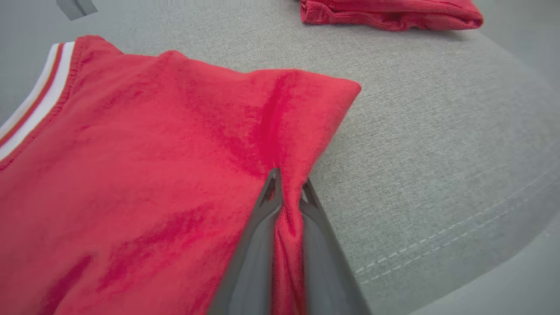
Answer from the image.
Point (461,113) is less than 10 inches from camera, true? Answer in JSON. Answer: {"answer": true}
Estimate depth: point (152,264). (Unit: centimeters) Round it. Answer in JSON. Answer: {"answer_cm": 9}
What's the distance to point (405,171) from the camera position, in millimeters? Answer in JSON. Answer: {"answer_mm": 120}
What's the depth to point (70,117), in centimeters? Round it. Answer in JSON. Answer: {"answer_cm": 12}
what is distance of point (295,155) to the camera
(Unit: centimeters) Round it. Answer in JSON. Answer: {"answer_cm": 9}
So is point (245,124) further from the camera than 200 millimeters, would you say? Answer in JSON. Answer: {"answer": false}
